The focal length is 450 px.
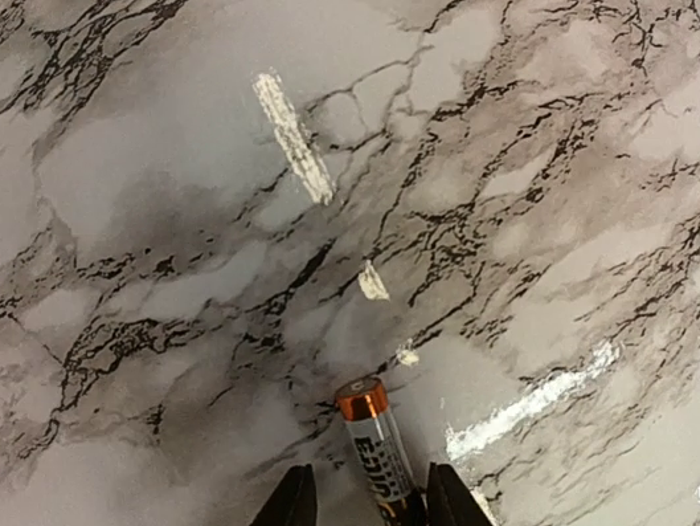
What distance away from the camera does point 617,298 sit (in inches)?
3.95

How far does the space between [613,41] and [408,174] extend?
0.072m

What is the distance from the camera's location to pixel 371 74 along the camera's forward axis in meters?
0.094

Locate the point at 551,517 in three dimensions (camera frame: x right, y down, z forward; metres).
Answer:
(0.055, 0.071, 0.102)

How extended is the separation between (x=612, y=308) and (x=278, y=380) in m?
0.084

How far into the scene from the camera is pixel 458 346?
3.86 inches

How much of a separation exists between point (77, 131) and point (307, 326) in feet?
0.236

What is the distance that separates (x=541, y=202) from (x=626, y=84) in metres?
0.045

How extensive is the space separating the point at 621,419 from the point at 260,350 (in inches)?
3.82

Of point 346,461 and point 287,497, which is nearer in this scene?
point 287,497

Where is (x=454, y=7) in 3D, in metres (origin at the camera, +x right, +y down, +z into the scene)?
(0.025, -0.062, 0.095)

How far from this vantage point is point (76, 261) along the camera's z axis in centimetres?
9.2

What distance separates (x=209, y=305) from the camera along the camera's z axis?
9.4 centimetres

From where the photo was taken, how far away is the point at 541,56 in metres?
0.096

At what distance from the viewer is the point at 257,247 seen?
94 millimetres

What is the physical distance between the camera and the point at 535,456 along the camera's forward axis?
101mm

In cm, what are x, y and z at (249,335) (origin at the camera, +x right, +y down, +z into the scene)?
(-2.2, 1.6, 9.5)

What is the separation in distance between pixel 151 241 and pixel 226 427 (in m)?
0.045

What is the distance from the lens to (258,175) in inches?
3.69
